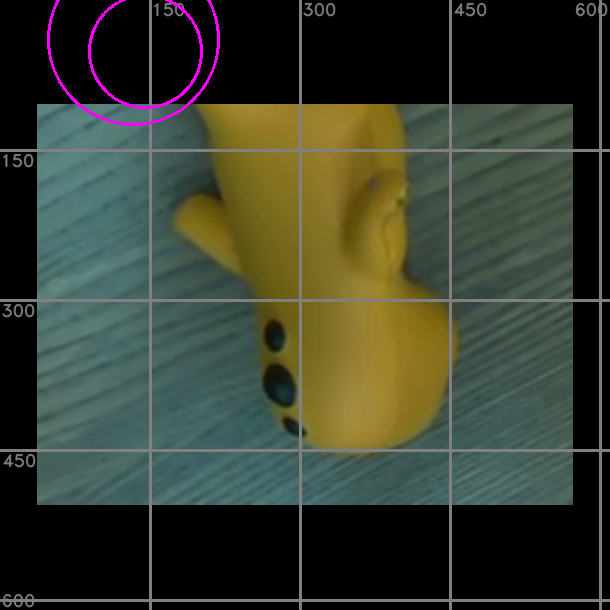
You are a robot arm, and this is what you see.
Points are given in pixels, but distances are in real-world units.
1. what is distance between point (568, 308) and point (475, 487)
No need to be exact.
0.08 m
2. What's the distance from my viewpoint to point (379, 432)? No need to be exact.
0.28 m
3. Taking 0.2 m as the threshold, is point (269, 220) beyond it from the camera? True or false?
true
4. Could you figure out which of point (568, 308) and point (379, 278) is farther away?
point (568, 308)
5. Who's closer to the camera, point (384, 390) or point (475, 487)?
point (384, 390)
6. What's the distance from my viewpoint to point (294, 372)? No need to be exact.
0.28 m
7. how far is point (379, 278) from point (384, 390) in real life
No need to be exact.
0.04 m
